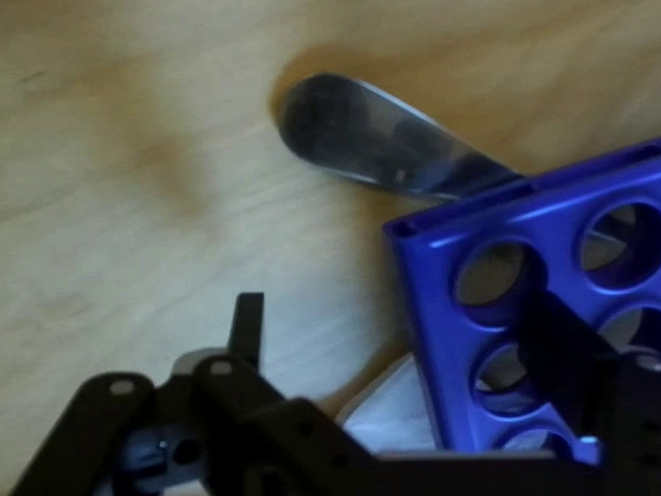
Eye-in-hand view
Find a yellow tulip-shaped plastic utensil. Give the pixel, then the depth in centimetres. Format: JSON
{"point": null, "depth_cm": null}

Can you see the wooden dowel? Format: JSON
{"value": false}

what is distance of the spot at pixel (445, 11) to the camera
Use centimetres. Format: JSON
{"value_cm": 15}

Depth of the utensil @ (385, 139) from the viewer in centimetres? Format: JSON
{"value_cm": 16}

camera to the spot at pixel (320, 222) distance pls
Use centimetres. Format: JSON
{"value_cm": 17}

